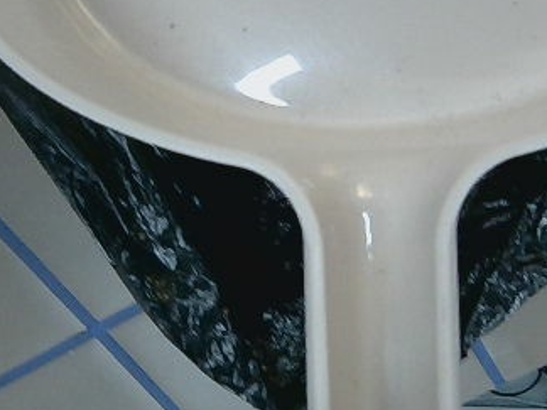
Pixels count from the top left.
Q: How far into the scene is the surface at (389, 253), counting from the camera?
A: Maybe 0.156 m.
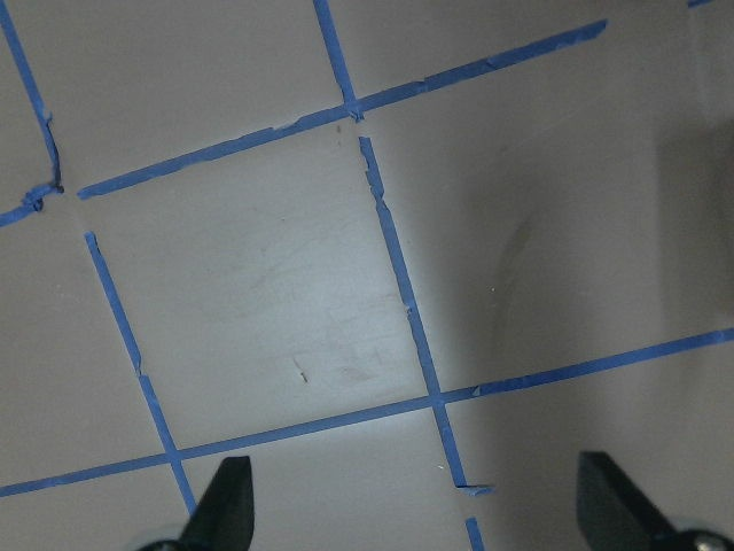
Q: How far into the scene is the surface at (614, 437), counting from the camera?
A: Maybe 0.424 m.
